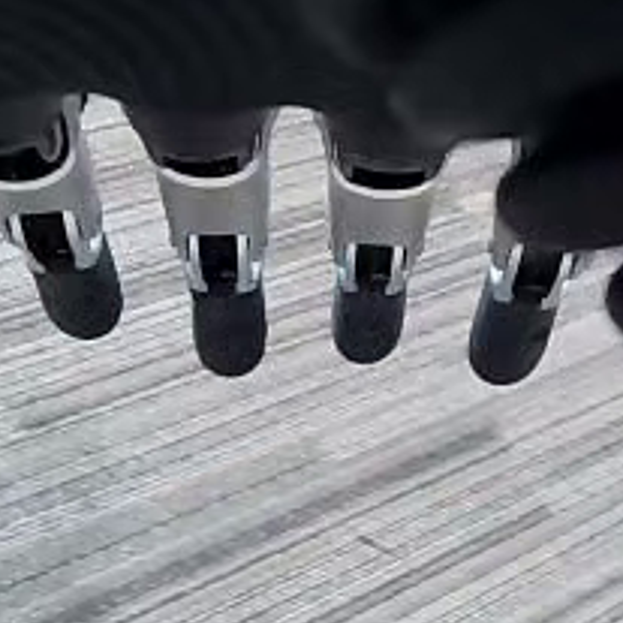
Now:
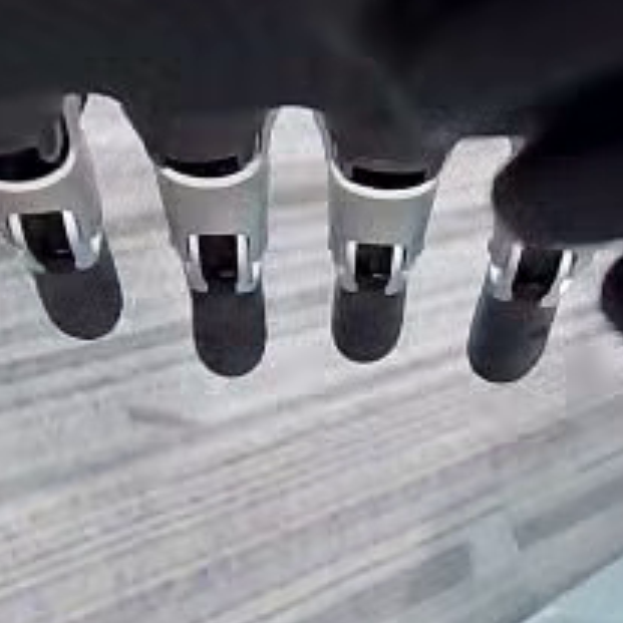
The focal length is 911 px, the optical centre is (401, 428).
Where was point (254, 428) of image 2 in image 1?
out of view
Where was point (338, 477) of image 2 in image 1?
out of view
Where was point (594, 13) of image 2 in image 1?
on the gripper
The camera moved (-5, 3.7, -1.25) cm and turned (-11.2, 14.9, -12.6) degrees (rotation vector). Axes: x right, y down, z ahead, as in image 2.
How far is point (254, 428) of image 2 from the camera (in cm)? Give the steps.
Same point in image 1: out of view, so can't triangulate
Depth ≈ 61.9 cm
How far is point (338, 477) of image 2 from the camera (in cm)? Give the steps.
Same point in image 1: out of view, so can't triangulate
Depth ≈ 65.1 cm
